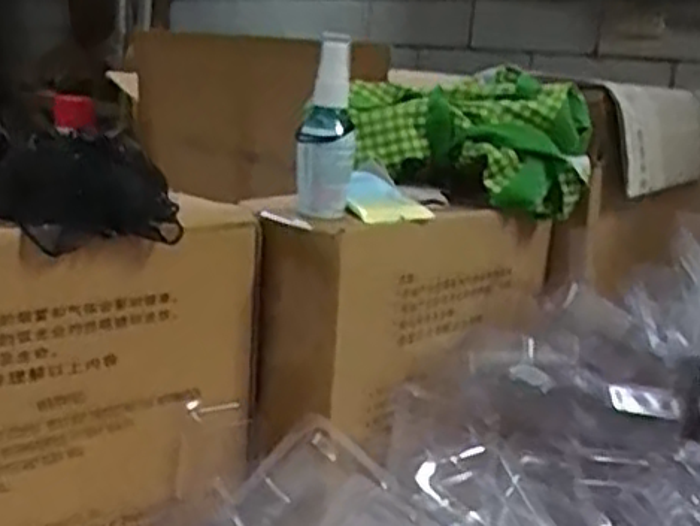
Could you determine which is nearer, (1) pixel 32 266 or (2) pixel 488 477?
(1) pixel 32 266

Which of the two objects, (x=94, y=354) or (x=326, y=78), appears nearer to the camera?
(x=94, y=354)

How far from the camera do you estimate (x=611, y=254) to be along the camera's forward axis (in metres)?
0.79

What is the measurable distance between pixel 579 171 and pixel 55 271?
1.365 ft

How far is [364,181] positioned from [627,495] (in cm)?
29.2

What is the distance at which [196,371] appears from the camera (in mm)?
590

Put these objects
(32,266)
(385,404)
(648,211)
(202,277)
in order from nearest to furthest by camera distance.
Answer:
1. (32,266)
2. (202,277)
3. (385,404)
4. (648,211)

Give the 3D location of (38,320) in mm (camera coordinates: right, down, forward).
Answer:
(-177, 33, 503)

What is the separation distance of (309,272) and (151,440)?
0.501 feet

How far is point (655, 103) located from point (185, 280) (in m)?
0.47

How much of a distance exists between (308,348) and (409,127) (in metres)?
0.23

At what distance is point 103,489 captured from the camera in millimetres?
562

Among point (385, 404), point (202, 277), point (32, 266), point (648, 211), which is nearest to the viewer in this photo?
point (32, 266)

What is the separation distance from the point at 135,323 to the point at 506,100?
0.35 metres

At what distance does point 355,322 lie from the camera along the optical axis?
607 mm

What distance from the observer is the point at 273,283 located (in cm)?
61.0

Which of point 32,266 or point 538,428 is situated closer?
point 32,266

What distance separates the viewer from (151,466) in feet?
1.91

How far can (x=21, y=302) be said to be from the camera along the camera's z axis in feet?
1.63

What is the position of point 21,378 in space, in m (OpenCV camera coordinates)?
(-0.189, 0.067, 0.509)

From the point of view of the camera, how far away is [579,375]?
0.68 meters

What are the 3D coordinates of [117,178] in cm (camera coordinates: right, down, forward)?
(-13.3, -4.8, 50.7)

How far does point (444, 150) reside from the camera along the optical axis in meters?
0.74
